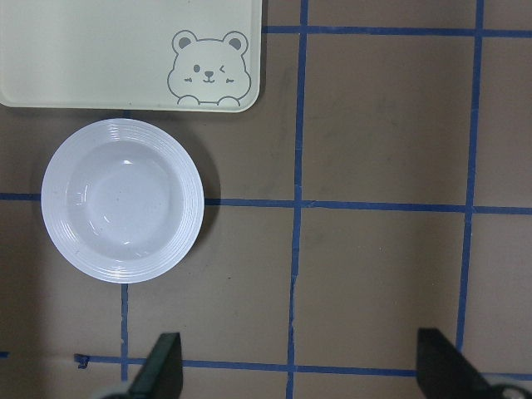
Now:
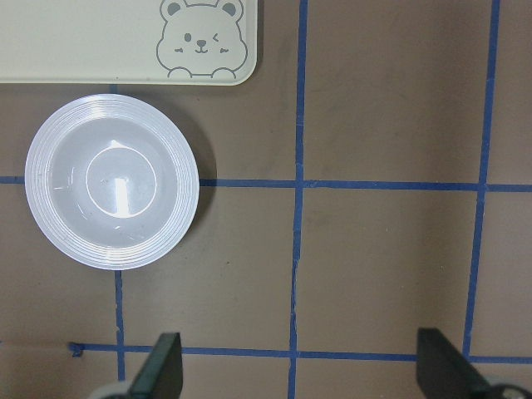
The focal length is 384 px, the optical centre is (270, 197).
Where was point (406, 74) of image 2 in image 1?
[397, 104]
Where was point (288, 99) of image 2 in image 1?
[288, 125]
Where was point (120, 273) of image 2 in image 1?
[127, 286]
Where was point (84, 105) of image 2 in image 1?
[100, 128]
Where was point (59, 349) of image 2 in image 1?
[65, 361]
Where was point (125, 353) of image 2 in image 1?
[129, 366]
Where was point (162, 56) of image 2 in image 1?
[173, 84]
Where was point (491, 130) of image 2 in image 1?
[476, 156]
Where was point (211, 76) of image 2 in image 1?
[217, 103]
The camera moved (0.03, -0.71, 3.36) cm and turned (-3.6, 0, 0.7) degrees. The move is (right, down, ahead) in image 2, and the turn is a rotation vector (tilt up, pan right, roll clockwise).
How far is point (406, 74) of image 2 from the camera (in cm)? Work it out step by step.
Same point in image 1: (397, 104)
Lens distortion: small
Without the rotation = (397, 104) rotated by (3.6, 0, -0.7) degrees = (398, 76)
Parallax in x = 398 − 406 = -8 px, too small to triangulate
Estimated depth ≈ 48.5 cm
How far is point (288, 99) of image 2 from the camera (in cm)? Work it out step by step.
Same point in image 1: (288, 125)
Lens distortion: small
Without the rotation = (288, 125) rotated by (3.6, 0, -0.7) degrees = (287, 99)
Parallax in x = 287 − 288 = -1 px, too small to triangulate
Estimated depth ≈ 49.3 cm
